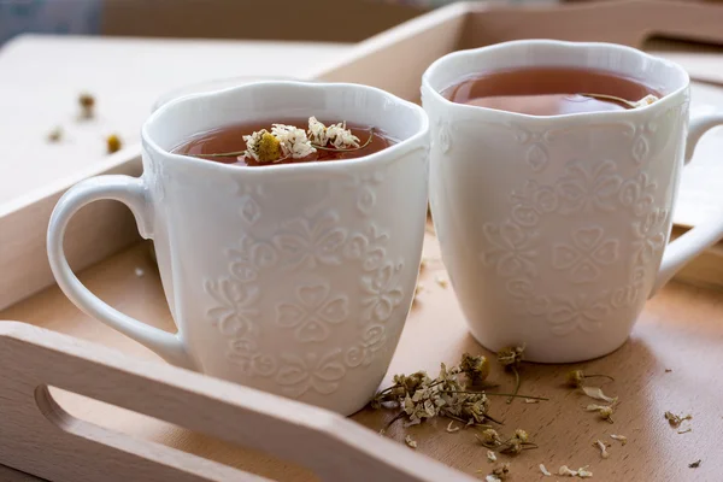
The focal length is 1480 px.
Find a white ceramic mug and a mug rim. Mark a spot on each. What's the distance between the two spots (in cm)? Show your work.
White ceramic mug: at (272, 245), depth ≈ 44.6 cm
Mug rim: at (298, 166), depth ≈ 43.6 cm
Difference across the image ≈ 2.4 cm
Depth difference = 44.6 − 43.6 = 1.0 cm
Straight-line distance = √(difference across the image² + depth difference²) = √(2.4² + 1.0²) = 2.6 cm
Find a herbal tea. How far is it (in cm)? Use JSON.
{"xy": [284, 143], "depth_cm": 47.3}
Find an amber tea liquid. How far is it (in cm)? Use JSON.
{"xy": [546, 90], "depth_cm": 53.2}
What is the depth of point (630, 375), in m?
0.515
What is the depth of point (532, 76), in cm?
54.0
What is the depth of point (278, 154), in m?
0.472
